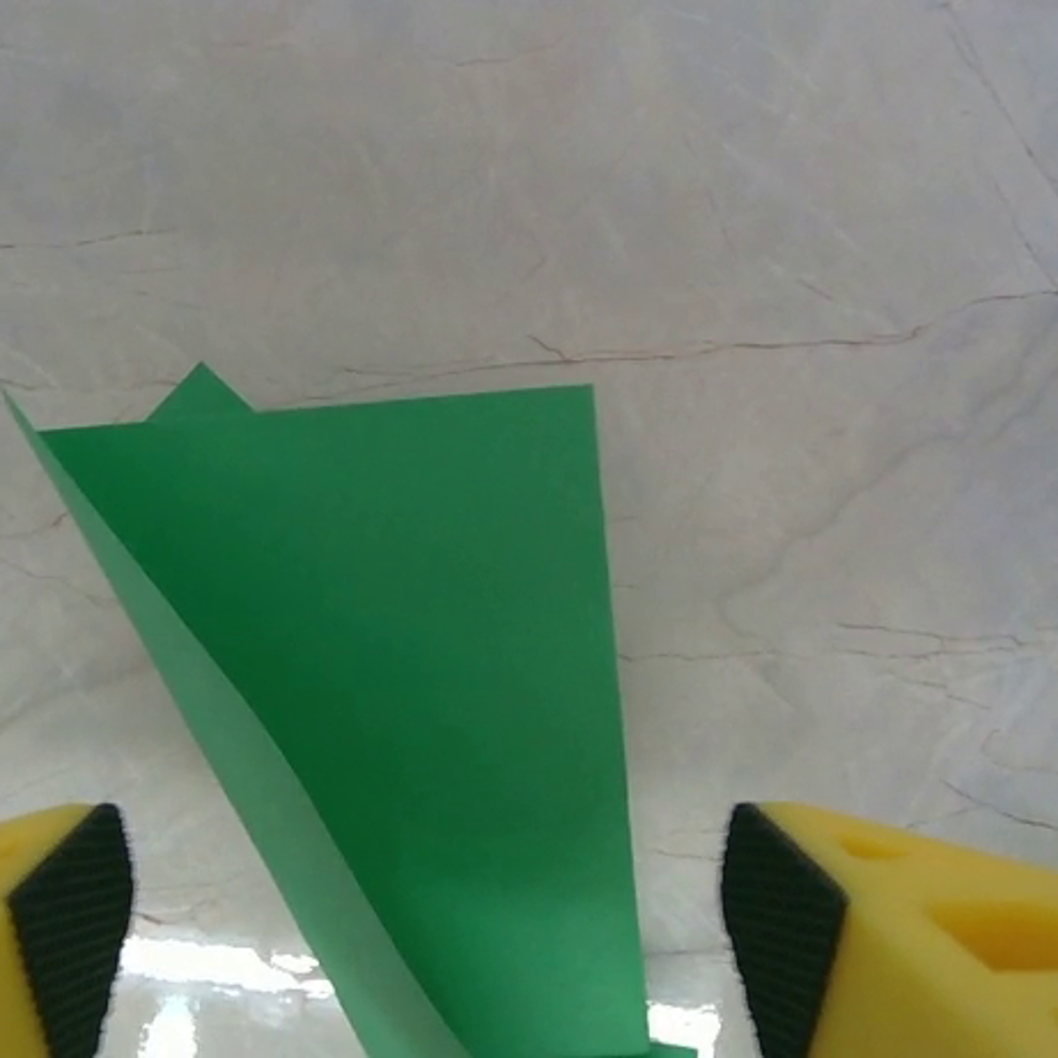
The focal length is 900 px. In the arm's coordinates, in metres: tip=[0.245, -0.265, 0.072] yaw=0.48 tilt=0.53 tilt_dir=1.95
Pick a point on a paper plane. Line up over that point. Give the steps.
Paper plane: at (430, 694)
Where the gripper would land: (403, 761)
Gap right in the picture: about 0.004 m
Gap up in the picture: about 0.010 m
Picture right, in the arm's axes = (cos(yaw), sin(yaw)) = (cos(0.48), sin(0.48)) = (0.887, 0.462)
Picture up, in the arm's axes = (-sin(yaw), cos(yaw)) = (-0.462, 0.887)
Move = gap right * picture right + gap up * picture up = 0.004 * (0.887, 0.462) + 0.010 * (-0.462, 0.887) = (-0.001, 0.011) m
New position = tip + move = (0.245, -0.265) + (-0.001, 0.011) = (0.244, -0.254) m
Length of the move = sqrt((-0.001)^2 + 0.011^2) = 0.011 m
Lined up already (within 0.02 m)? 0.011 < 0.02, so yes
